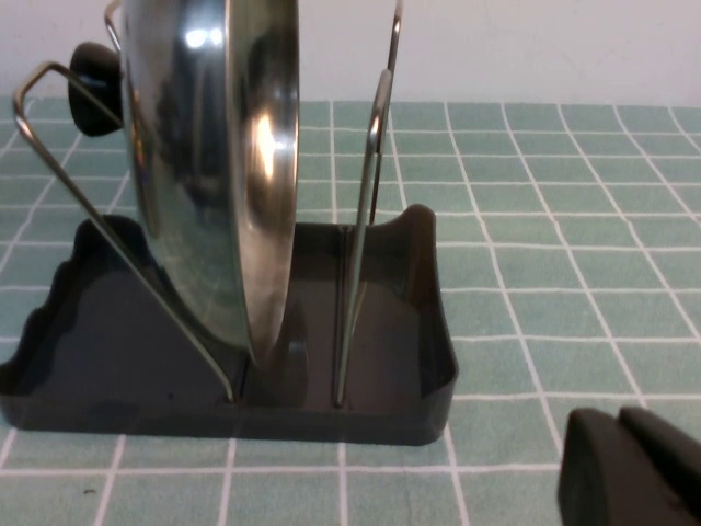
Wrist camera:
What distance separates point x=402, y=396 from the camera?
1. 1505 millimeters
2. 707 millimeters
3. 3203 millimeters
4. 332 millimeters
4.
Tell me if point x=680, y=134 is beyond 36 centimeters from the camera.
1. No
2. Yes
2.
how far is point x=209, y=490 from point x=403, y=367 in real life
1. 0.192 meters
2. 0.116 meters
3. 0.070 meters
2.
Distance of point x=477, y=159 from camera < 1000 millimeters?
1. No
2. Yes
2.
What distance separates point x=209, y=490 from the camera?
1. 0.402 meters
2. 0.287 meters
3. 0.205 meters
2.
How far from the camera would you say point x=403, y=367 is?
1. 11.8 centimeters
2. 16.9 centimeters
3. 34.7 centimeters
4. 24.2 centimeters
3.
